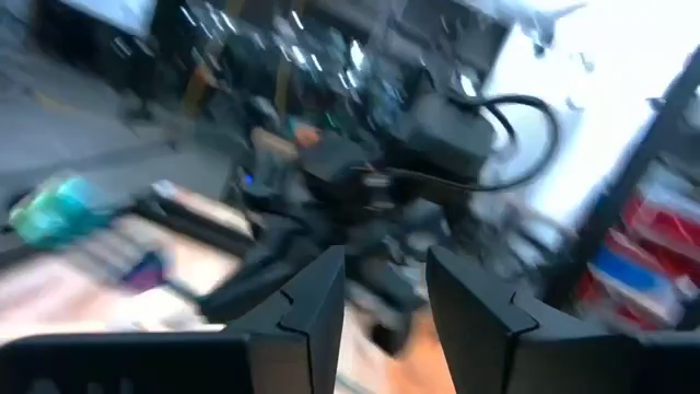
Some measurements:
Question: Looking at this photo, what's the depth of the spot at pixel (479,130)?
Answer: 25.7 cm

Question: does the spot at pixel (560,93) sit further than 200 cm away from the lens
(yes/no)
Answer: Yes

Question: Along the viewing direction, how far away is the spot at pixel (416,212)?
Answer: 27.6 cm

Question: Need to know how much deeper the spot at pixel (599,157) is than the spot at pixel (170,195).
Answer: 317.4 cm

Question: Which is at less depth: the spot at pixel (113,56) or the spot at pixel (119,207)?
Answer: The spot at pixel (119,207)

